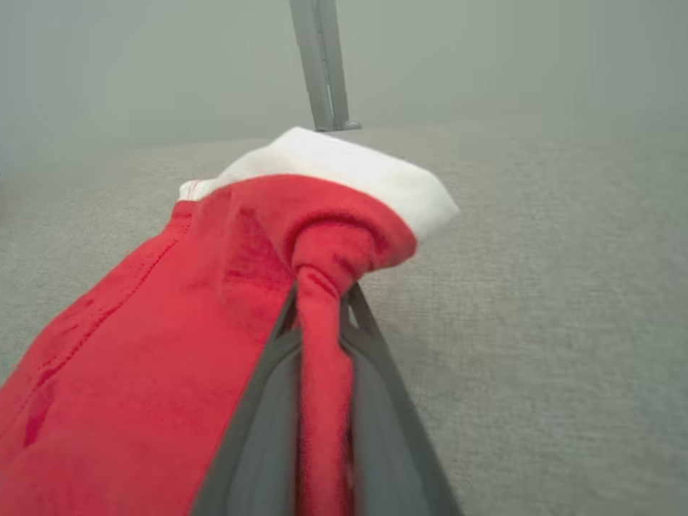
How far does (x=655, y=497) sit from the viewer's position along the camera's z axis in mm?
128

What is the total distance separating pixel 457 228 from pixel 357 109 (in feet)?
1.783

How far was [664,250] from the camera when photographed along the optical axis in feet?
0.666

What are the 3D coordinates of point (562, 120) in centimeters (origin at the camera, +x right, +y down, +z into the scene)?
(19.6, -12.4, 33.2)

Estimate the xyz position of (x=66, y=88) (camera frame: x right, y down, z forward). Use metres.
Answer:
(-0.627, -0.385, 0.728)

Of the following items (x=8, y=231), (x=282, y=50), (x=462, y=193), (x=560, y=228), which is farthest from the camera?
(x=282, y=50)

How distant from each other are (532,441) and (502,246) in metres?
0.109

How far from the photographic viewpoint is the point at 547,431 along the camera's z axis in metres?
0.146

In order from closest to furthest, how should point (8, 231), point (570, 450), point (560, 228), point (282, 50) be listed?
point (570, 450) → point (560, 228) → point (8, 231) → point (282, 50)

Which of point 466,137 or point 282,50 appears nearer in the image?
point 466,137

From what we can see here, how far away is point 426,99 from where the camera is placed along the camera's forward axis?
668 mm

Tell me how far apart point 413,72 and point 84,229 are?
0.580m

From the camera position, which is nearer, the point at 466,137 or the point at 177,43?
the point at 466,137

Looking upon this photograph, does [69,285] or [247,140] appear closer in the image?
[69,285]

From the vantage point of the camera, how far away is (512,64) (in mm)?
607

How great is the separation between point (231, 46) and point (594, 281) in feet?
2.254

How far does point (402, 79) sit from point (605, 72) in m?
0.325

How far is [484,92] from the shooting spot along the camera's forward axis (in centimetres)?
64.3

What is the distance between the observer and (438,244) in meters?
0.223

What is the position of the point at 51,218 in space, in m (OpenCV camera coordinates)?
(-0.291, -0.040, 0.323)

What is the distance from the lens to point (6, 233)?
31.8cm

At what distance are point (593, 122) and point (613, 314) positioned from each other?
0.728 feet

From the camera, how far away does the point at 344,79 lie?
0.662m
